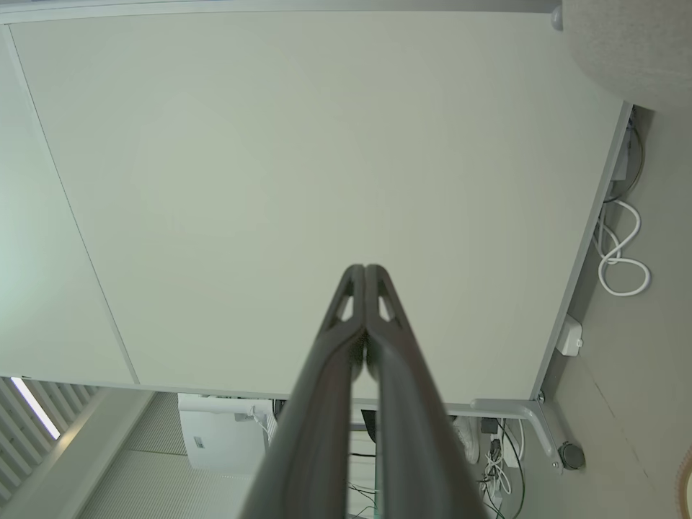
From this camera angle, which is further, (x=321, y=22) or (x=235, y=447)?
(x=235, y=447)

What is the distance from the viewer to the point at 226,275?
870mm

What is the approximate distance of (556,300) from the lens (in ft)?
2.693

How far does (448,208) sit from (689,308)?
45.4 cm

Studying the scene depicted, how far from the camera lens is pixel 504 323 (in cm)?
86.9

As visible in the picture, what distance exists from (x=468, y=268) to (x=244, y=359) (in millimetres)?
654

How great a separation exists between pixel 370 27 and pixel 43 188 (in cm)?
78.3

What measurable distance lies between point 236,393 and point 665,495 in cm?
103.1

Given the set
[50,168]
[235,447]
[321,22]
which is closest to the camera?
[321,22]

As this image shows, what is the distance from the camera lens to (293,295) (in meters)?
0.881

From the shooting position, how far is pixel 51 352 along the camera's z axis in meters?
1.072

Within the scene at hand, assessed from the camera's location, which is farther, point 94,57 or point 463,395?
point 463,395

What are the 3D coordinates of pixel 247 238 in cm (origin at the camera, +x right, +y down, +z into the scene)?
(-22.3, -4.8, 81.5)

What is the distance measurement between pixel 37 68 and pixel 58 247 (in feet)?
1.339

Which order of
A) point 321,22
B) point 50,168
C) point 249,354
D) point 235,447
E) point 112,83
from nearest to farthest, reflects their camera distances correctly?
point 321,22
point 112,83
point 50,168
point 249,354
point 235,447

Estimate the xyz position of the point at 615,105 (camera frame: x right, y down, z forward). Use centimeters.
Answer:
(49.9, -28.6, 60.8)

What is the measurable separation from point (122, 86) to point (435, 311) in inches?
31.99

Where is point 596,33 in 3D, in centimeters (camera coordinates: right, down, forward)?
(21.3, -19.4, 27.8)

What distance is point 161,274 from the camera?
88.5cm

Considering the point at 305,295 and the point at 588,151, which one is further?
the point at 305,295

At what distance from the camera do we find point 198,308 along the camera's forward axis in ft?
3.046

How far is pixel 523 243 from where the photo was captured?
75.8cm

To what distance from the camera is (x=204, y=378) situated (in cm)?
105.6
